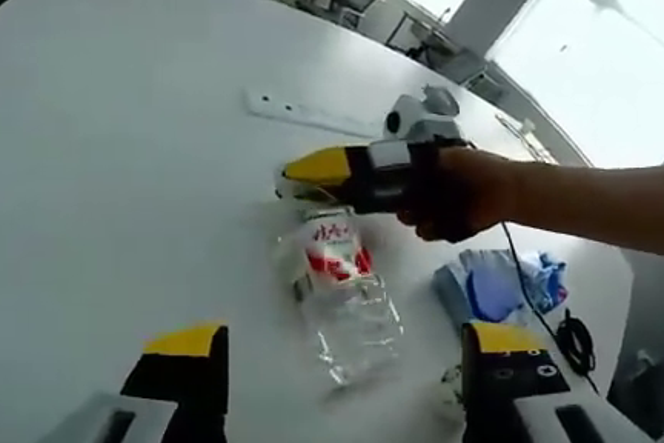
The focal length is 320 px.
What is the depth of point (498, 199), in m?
0.27
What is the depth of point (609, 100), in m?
1.73
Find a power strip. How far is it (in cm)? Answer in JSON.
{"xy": [263, 103], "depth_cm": 39.5}
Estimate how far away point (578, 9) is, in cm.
185.4
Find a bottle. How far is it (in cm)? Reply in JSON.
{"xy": [355, 329], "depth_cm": 19.3}
